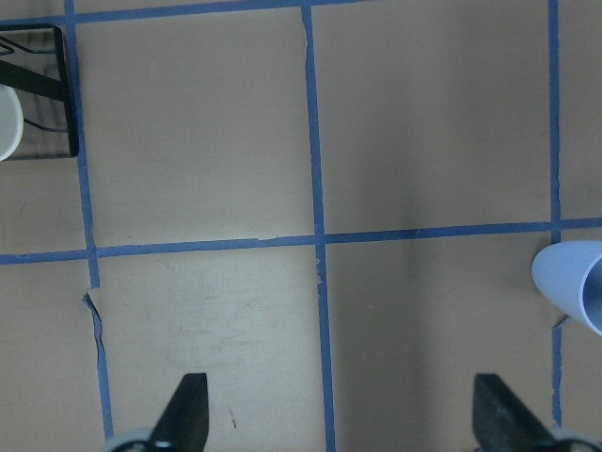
you're the gripper. is the cup near (x=567, y=267) less than 600mm from your fingertips?
(A) Yes (B) No
Answer: (A)
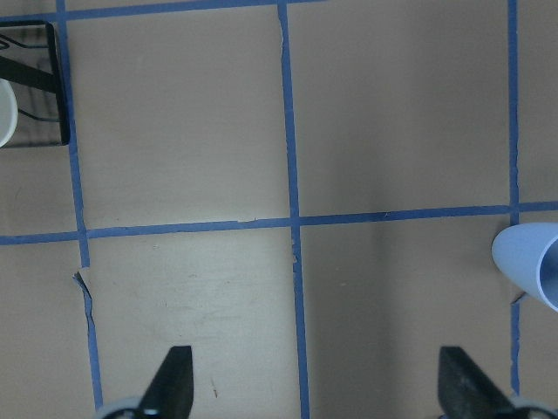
you're the gripper. is the cup near (x=526, y=248) less than 550mm from your fingertips?
(A) No (B) Yes
Answer: (B)
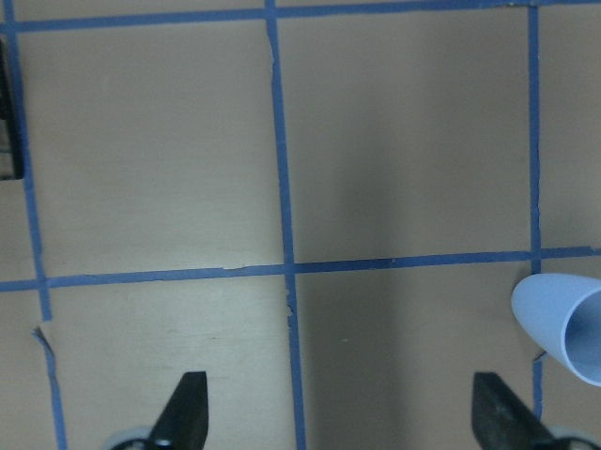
you're the gripper. is the cup near (x=556, y=307) less than 400mm from your fingertips?
(A) Yes (B) No
Answer: (A)
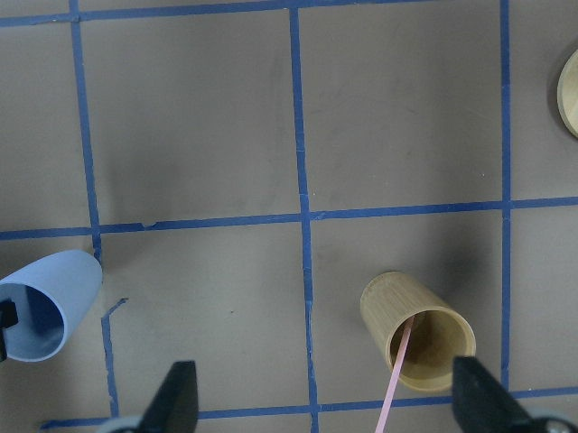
you're the gripper. is the cup near (x=52, y=290) less than 100mm from your fingertips?
(A) No (B) Yes
Answer: (A)
